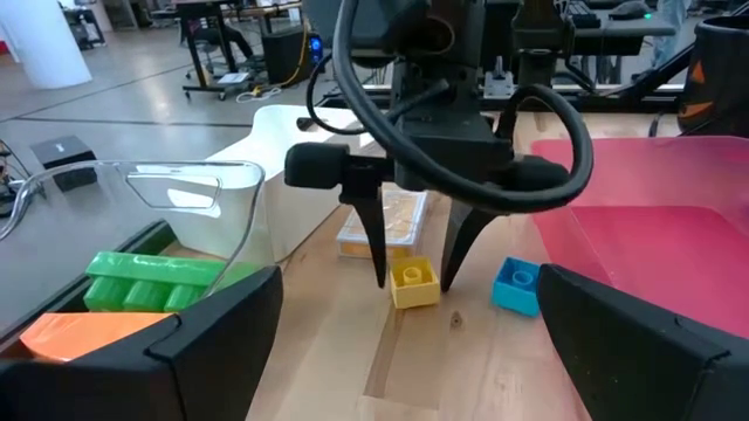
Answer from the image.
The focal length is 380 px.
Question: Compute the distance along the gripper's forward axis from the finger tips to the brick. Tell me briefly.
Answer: The brick: 0.138 meters.

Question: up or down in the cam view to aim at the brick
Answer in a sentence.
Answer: Move the hand down.

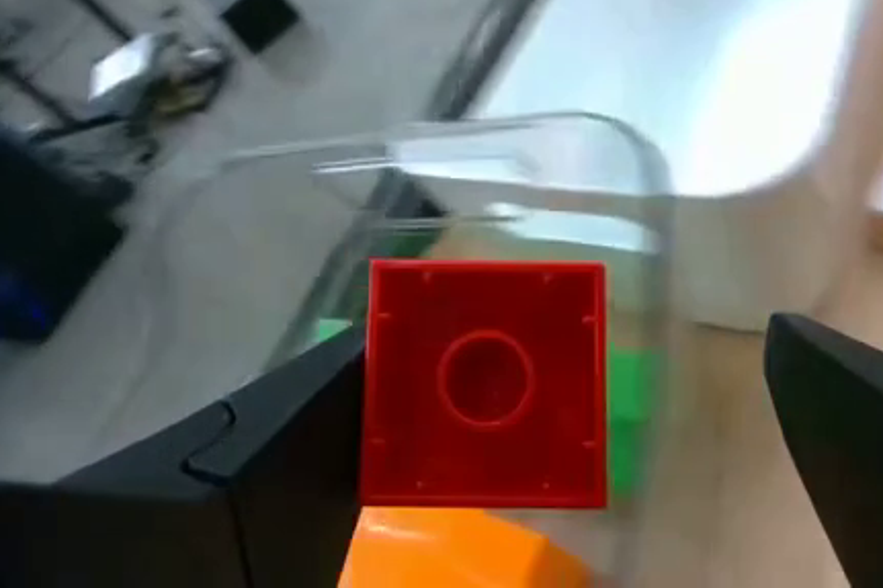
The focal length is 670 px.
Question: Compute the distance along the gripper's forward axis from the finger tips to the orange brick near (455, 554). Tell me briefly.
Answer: The orange brick near (455, 554): 0.038 meters.

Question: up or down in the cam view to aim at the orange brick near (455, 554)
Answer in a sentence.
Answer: Move the hand down.

